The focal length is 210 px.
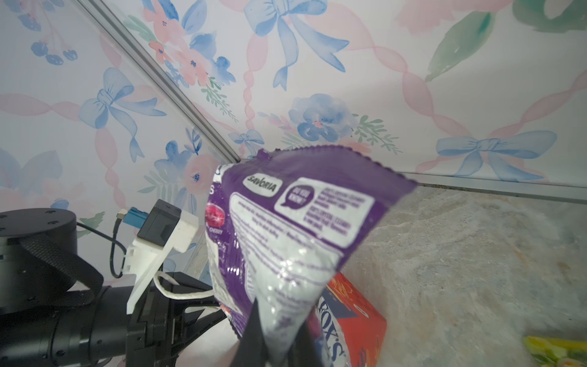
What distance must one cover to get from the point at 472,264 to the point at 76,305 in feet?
1.768

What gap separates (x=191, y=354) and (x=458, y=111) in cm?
50.5

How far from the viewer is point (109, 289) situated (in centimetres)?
21.0

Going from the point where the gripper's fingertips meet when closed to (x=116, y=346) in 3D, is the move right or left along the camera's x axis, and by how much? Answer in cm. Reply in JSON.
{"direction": "left", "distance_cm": 14.3}

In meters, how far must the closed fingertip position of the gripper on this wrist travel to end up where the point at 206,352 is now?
0.218

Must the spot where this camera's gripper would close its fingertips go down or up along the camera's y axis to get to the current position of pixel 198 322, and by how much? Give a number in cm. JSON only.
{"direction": "down", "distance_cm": 9.9}

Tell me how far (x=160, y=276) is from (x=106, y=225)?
0.419 meters

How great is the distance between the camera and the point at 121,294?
0.206m

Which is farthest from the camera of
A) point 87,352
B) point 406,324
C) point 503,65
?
point 406,324

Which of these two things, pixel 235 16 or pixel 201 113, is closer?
pixel 235 16

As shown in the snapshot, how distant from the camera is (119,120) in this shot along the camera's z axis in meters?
0.515

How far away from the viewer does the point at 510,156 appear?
36.2 cm

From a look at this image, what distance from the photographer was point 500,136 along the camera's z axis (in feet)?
1.122

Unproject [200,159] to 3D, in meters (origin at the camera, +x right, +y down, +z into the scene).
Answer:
(-0.266, -0.079, 0.713)

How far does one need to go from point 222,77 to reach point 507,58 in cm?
49.6

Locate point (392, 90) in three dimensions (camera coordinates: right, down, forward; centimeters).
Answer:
(19.8, -15.1, 35.4)

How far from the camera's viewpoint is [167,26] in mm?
437

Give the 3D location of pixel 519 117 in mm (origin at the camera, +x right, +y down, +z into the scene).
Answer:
(365, -93, 310)

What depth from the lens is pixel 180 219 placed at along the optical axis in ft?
0.655

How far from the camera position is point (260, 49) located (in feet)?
1.291

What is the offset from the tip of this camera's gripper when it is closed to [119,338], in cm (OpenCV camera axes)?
(-14.1, 8.0, 9.0)

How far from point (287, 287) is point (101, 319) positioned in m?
0.220

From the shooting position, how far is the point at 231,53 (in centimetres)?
42.9

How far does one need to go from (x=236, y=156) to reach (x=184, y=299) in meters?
0.626

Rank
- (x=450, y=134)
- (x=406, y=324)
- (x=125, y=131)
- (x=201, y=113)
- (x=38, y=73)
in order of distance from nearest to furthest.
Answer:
(x=406, y=324) → (x=450, y=134) → (x=38, y=73) → (x=125, y=131) → (x=201, y=113)

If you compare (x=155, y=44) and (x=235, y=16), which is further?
(x=155, y=44)

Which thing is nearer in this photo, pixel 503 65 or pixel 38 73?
pixel 503 65
